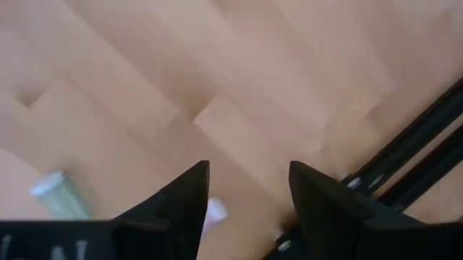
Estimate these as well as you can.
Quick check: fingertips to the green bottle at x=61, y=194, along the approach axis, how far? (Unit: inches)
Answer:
3.7 in
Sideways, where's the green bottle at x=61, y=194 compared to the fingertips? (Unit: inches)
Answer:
6.9 in left
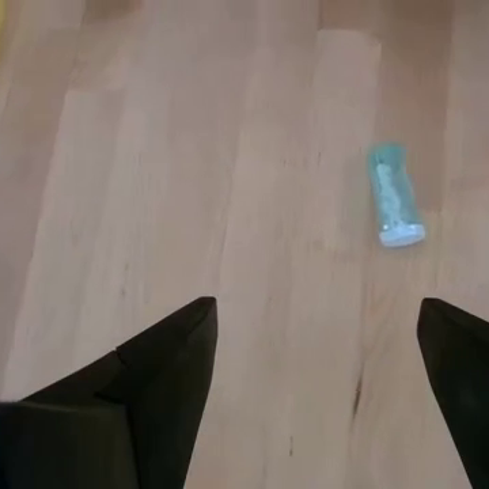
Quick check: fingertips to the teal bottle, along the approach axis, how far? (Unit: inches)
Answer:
6.9 in
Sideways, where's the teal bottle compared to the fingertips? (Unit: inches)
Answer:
2.5 in right
